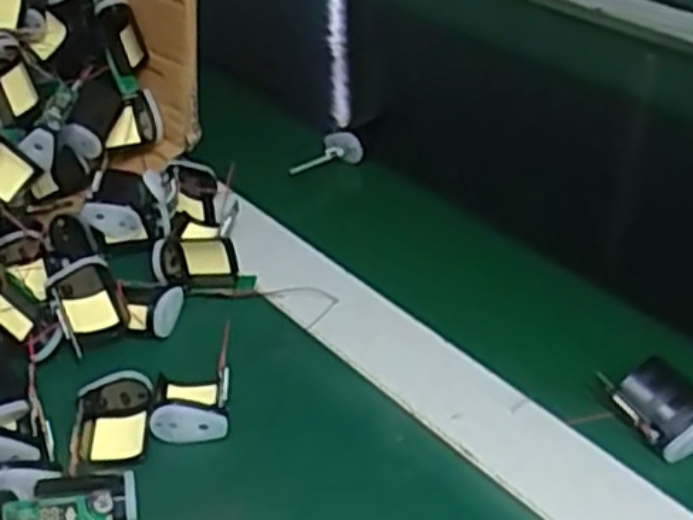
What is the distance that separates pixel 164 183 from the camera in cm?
55.1

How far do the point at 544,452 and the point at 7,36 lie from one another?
361 mm

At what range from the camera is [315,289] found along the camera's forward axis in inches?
19.51

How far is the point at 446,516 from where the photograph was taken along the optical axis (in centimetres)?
38.6

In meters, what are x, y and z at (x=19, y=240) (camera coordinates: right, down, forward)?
(-0.181, -0.011, 0.488)

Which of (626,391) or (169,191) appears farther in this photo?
(169,191)

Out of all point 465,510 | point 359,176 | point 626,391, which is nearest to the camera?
point 465,510

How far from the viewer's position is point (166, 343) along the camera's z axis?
47.0 cm

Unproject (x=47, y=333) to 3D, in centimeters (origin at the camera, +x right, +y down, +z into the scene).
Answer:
(-15.3, 3.8, 45.3)

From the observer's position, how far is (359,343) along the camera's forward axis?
45.7 centimetres

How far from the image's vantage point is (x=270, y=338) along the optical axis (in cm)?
45.9

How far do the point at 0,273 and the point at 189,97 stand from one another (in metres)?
0.163

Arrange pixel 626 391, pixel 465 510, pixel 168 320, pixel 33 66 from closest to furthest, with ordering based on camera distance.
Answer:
pixel 465 510 < pixel 626 391 < pixel 168 320 < pixel 33 66

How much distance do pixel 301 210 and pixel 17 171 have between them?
203 millimetres

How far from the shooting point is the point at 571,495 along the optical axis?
1.273 ft

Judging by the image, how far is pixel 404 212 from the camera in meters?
0.594

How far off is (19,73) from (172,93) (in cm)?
9.5

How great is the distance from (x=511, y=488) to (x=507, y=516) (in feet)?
0.045

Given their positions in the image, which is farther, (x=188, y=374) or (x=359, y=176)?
(x=359, y=176)

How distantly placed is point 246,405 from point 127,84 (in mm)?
252

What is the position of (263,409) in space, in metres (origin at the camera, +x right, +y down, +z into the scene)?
(-0.039, 0.071, 0.424)

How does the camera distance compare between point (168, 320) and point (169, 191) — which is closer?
point (168, 320)

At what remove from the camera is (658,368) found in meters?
0.428
